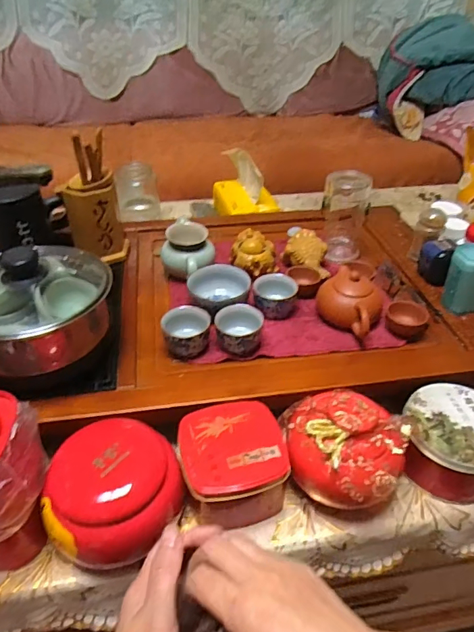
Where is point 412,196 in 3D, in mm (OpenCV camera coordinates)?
(405, -277, 1053)

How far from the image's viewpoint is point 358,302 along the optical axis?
1.771ft

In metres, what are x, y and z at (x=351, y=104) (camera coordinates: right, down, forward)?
(0.468, -0.865, 1.862)

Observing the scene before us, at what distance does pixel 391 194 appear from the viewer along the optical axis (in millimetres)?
1063

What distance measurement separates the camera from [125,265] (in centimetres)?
68.5

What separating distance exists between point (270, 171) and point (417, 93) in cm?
59.9

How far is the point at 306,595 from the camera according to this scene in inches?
11.16

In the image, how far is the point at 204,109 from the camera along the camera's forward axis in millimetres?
1740

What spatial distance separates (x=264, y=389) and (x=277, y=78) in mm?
1600

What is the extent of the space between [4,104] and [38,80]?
0.489 feet

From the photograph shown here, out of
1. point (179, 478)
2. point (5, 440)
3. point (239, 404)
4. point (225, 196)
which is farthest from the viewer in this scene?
point (225, 196)

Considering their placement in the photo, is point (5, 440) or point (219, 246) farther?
point (219, 246)

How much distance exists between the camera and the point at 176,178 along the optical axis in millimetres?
1337

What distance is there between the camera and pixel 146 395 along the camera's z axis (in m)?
0.48

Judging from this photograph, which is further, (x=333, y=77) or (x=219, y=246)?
(x=333, y=77)

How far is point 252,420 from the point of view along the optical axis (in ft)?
1.48

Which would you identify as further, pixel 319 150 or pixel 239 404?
pixel 319 150

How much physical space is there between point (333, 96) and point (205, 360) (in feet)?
5.43

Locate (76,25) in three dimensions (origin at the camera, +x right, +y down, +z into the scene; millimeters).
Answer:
(-556, -1007, 1578)

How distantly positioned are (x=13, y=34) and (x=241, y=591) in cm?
186.5

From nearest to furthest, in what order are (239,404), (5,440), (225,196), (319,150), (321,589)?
(321,589), (5,440), (239,404), (225,196), (319,150)

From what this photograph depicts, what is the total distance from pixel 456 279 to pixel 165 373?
14.81 inches

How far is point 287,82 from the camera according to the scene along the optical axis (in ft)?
5.80
